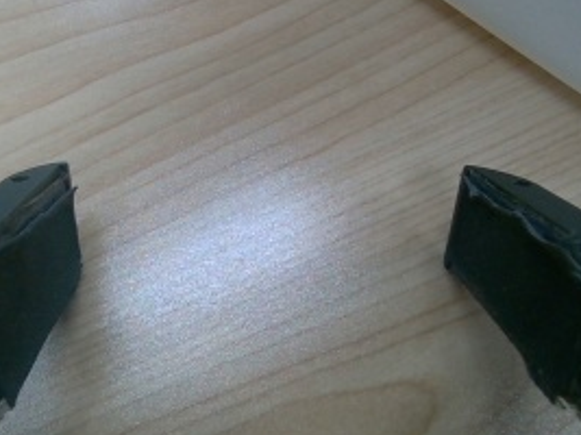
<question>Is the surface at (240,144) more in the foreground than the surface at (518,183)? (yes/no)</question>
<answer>No</answer>
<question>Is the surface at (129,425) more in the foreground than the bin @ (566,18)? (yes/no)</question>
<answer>Yes</answer>
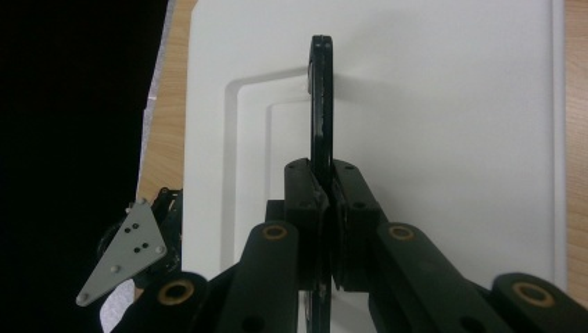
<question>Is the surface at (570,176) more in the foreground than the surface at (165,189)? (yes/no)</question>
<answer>Yes</answer>
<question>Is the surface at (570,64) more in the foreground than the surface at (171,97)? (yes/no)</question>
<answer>Yes</answer>
